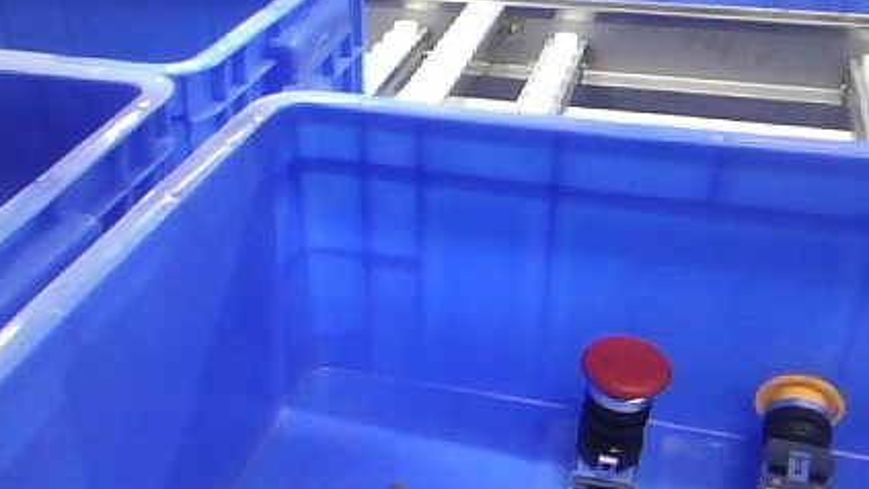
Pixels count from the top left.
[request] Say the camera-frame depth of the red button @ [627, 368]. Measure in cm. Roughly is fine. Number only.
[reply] 42
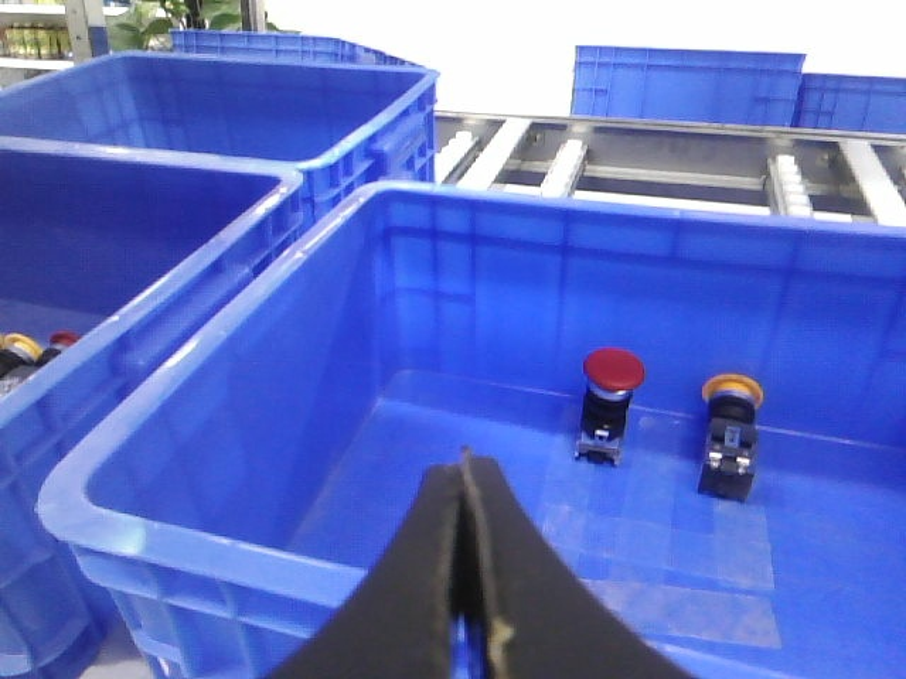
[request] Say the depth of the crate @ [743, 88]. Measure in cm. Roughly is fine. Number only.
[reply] 116
